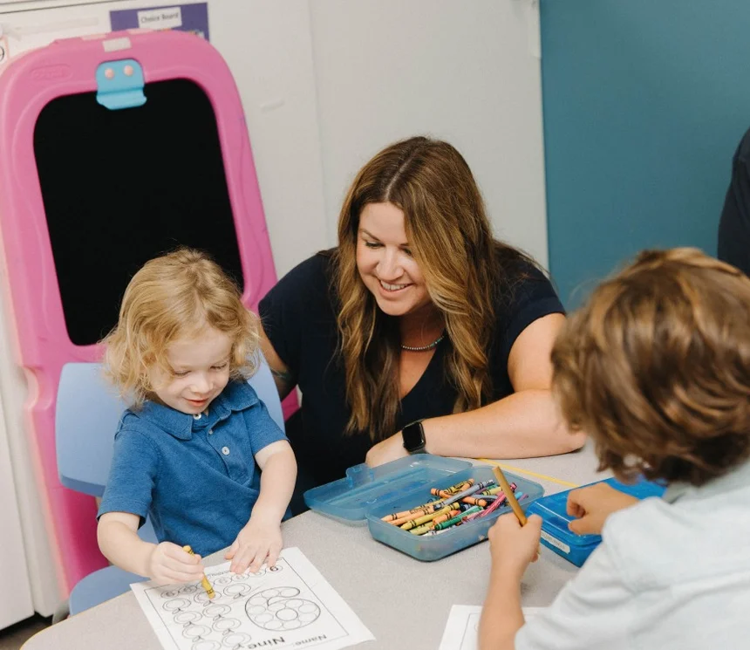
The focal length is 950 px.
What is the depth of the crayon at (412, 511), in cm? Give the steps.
Edge pixels: (381, 519), (441, 501)
Real size: about 8.8 cm
Apparent size = sqrt((441 - 381)^2 + (519 - 501)^2) = 63 px
Distance from the camera = focal length * real size / apparent size = 950 * 8.8 / 63 = 132.7 cm
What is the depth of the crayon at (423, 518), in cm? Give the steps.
Edge pixels: (402, 529), (451, 508)
Real size: about 7.4 cm
Apparent size = sqrt((451 - 402)^2 + (529 - 508)^2) = 53 px
Distance from the camera = focal length * real size / apparent size = 950 * 7.4 / 53 = 132.6 cm
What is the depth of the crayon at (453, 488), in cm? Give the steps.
Edge pixels: (430, 493), (474, 483)
Real size: about 6.8 cm
Apparent size = sqrt((474 - 430)^2 + (493 - 483)^2) = 45 px
Distance from the camera = focal length * real size / apparent size = 950 * 6.8 / 45 = 143.6 cm
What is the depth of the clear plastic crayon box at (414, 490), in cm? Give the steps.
Edge pixels: (304, 500), (543, 488)
Real size: about 35.9 cm
Apparent size = sqrt((543 - 304)^2 + (500 - 488)^2) = 239 px
Distance from the camera = focal length * real size / apparent size = 950 * 35.9 / 239 = 142.7 cm
